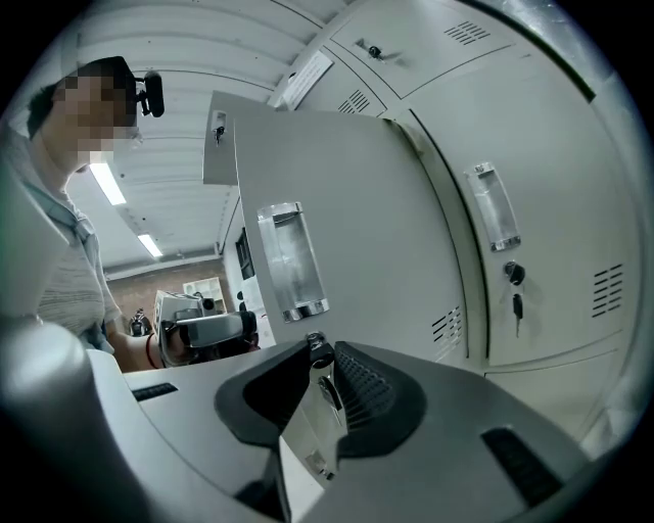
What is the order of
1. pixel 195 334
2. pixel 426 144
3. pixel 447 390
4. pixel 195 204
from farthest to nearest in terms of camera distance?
1. pixel 195 204
2. pixel 426 144
3. pixel 195 334
4. pixel 447 390

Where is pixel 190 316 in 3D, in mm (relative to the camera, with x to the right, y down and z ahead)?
(-186, 68, 172)

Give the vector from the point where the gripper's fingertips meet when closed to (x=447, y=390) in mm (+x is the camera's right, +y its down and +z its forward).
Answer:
(54, -6, -66)

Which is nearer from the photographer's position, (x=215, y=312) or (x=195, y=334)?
(x=195, y=334)

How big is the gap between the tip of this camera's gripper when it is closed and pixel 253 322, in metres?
0.08

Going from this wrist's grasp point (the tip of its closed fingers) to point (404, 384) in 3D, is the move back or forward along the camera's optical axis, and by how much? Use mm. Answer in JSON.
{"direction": "back", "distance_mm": 56}

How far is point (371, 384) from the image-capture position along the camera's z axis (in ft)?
0.21

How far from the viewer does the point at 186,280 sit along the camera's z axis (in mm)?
3558

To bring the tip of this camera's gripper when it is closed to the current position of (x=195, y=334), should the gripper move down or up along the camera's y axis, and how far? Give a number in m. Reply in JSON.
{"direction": "down", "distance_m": 0.020}

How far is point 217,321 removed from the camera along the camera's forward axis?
0.14 metres

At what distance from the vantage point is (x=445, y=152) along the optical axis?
0.519 ft

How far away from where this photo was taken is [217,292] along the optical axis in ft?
13.02

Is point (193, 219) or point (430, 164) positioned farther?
point (193, 219)

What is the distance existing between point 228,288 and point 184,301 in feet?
15.88

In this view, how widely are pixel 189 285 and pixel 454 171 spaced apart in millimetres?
5292

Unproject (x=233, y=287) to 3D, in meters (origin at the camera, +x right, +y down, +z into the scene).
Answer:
(-2.437, 0.538, 3.828)

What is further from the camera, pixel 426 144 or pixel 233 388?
pixel 426 144

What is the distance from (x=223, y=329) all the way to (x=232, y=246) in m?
4.45

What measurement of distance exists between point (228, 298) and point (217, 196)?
9.916 feet

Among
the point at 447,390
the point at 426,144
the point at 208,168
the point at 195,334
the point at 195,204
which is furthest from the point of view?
the point at 195,204

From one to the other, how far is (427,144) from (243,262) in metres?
4.18

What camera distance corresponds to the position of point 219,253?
13.835ft

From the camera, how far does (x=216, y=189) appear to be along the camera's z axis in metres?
2.06

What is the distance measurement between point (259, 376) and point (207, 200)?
3.20m

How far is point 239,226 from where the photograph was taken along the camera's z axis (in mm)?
3086

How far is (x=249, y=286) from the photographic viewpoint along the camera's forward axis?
1.62m

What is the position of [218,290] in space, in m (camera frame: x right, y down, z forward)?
(-3.084, 0.671, 3.998)
